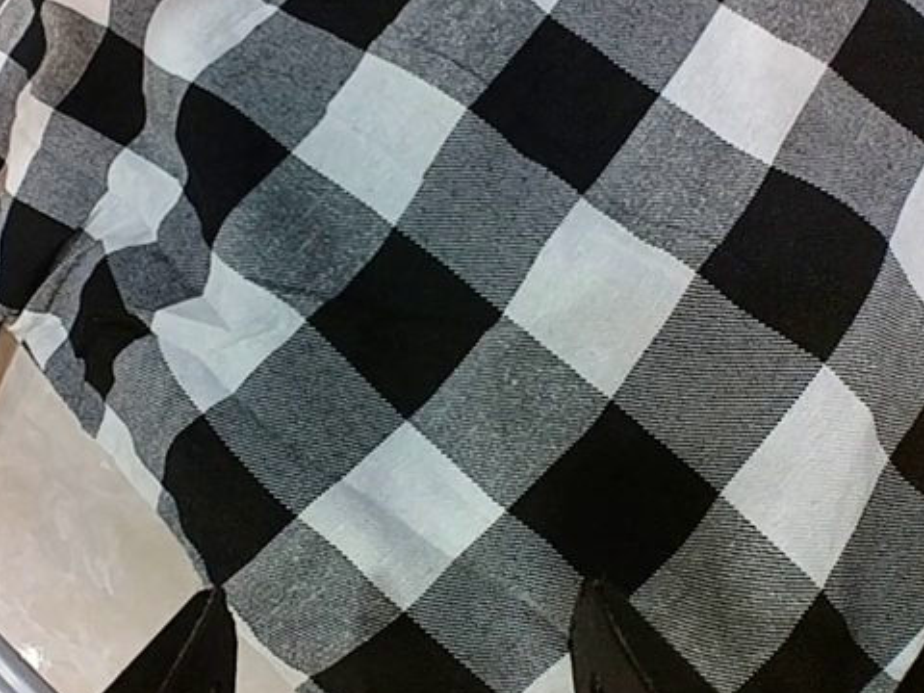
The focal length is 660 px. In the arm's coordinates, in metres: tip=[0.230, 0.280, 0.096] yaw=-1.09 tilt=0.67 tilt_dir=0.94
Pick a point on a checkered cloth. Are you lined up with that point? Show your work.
Checkered cloth: at (493, 210)
Spot straight below the gripper: (486, 537)
Error right in the image ≈ 0.002 m
Error up in the image ≈ 0.084 m
Image right, in the arm's axes = (cos(yaw), sin(yaw)) = (cos(-1.09), sin(-1.09)) = (0.462, -0.887)
Image up, in the arm's axes = (-sin(yaw), cos(yaw)) = (0.887, 0.462)
Move = error right × image right + error up × image up = 0.002 × (0.462, -0.887) + 0.084 × (0.887, 0.462) = (0.075, 0.037) m
Target = tip + move = (0.230, 0.280) + (0.075, 0.037) = (0.305, 0.317) m
Distance to move = √(0.075² + 0.037²) = 0.084 m
Lined up (within 0.02 m)? 0.084 ≥ 0.02, so no
